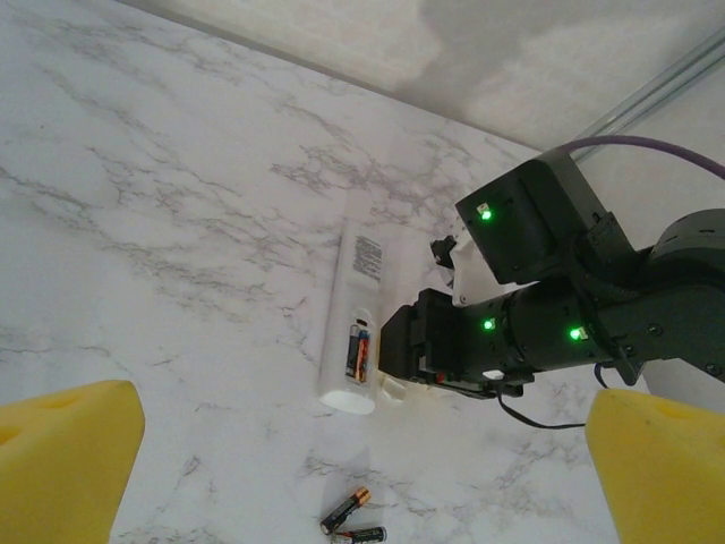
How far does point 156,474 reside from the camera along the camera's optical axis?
27.4 cm

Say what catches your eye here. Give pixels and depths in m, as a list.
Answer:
- remote [357, 295]: 0.397 m

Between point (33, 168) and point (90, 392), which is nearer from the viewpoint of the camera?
point (90, 392)

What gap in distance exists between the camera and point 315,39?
527 millimetres

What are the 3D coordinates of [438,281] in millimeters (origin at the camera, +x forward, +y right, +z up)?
(497, 87, -13)

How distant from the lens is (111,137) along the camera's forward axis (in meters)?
0.359

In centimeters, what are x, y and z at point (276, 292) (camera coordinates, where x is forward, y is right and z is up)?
(37.8, -7.2, -1.9)

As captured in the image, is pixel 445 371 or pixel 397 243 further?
pixel 397 243

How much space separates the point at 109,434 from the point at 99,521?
1.6cm

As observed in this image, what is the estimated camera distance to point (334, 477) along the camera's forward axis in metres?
0.334

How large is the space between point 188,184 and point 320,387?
204mm

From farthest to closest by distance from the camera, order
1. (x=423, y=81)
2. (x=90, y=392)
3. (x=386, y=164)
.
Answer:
(x=423, y=81) > (x=386, y=164) > (x=90, y=392)

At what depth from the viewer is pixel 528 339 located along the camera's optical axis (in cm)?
27.0

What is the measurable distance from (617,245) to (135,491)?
0.314 m

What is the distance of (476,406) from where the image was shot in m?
0.444

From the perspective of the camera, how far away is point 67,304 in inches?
11.37

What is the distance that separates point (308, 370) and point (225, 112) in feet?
0.869

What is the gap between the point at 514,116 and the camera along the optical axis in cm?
72.1
